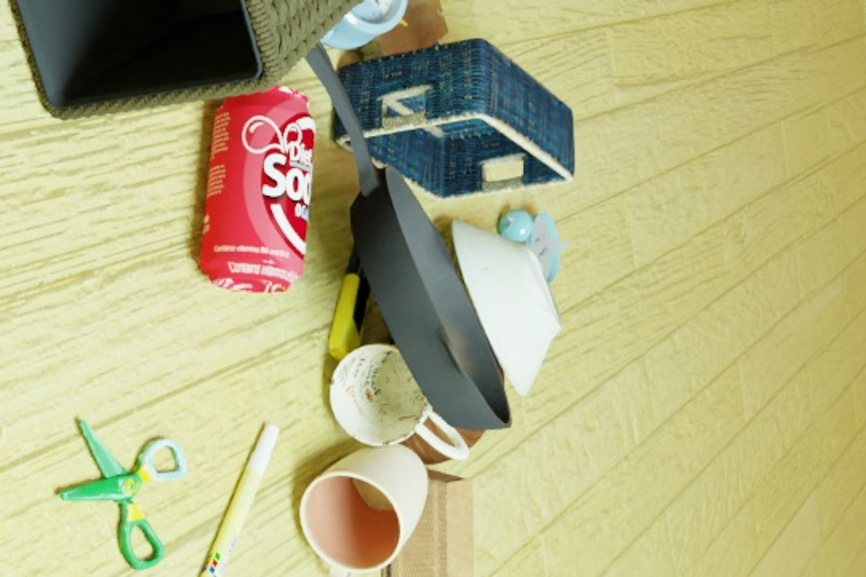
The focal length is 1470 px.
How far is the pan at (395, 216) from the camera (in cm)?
114.7
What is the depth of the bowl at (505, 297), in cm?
135.8
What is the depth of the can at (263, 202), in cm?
106.8
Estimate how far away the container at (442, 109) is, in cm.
126.5
